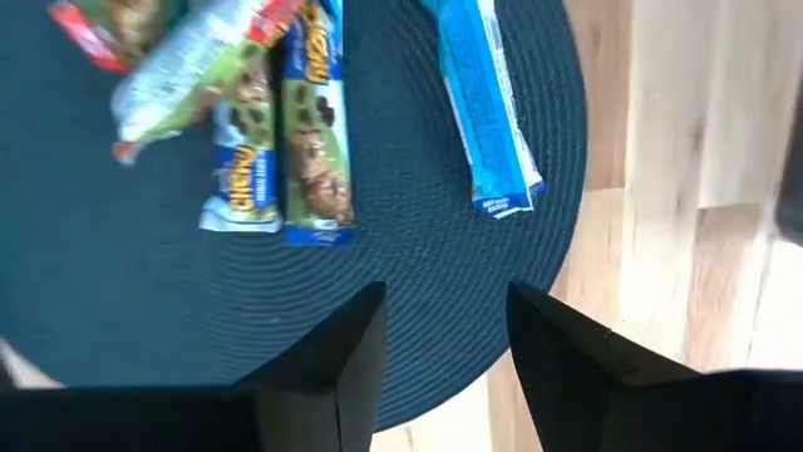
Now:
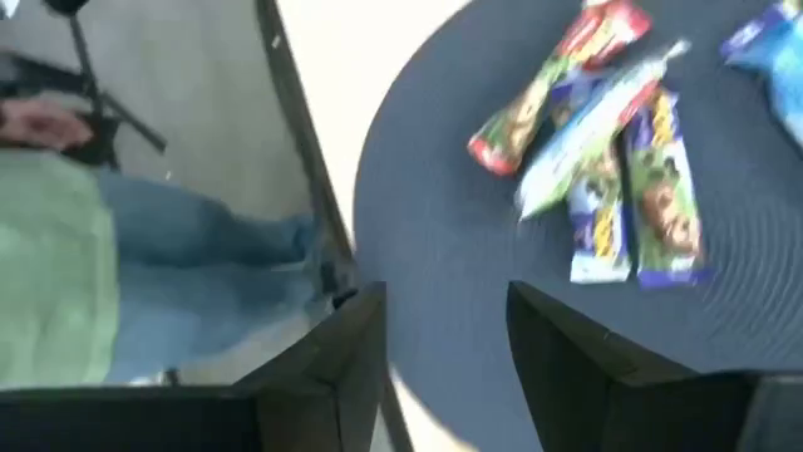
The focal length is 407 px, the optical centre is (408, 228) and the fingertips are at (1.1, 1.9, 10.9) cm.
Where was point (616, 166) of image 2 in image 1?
[268, 93]
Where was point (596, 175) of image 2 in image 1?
[237, 101]
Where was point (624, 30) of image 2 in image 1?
out of view
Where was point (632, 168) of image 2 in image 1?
[286, 100]
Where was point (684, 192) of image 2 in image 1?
[337, 142]
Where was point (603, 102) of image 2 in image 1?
[231, 3]
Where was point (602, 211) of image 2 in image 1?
[244, 149]
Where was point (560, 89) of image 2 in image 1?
out of view
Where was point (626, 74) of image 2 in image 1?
out of view
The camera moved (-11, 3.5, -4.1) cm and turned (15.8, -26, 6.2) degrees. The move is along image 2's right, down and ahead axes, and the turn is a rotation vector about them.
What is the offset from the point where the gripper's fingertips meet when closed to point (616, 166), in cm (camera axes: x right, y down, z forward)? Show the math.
In image 1: (268, 93)
Lens distortion: small
Corrected for the turn = (268, 93) rotated by (-15.8, 26, -6.2) degrees = (454, 220)
Parallax in x = 454 - 616 = -162 px
Pixels from centre = 454 - 408 = 46 px
Depth = (focal length * move right - pixels from centre * move ahead) / parallax = (407 * (-11) - 46 * (-4.1)) / (-162) = (-4477 - (-188.6)) / (-162) = -4288.4 / (-162) = 26.5 cm
Right of the camera ~ 13.7 cm
Down from the camera ~ -4.0 cm
Offset = (right, down, depth) - fingertips = (13.7, -4.0, 26.5) - (1.1, 1.9, 10.9) = (12.6, -5.9, 15.6) cm
Is that point where the fingertips would close? no
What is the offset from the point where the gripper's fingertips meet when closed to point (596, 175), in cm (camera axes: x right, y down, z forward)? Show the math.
In image 1: (237, 101)
Lens distortion: small
Corrected for the turn = (237, 101) rotated by (-15.8, 26, -6.2) degrees = (429, 231)
Parallax in x = 429 - 596 = -167 px
Pixels from centre = 429 - 408 = 21 px
Depth = (focal length * move right - pixels from centre * move ahead) / parallax = (407 * (-11) - 21 * (-4.1)) / (-167) = (-4477 - (-86.1)) / (-167) = -4390.9 / (-167) = 26.3 cm
Right of the camera ~ 12.3 cm
Down from the camera ~ -3.4 cm
Offset = (right, down, depth) - fingertips = (12.3, -3.4, 26.3) - (1.1, 1.9, 10.9) = (11.2, -5.3, 15.4) cm
Is that point where the fingertips would close? no
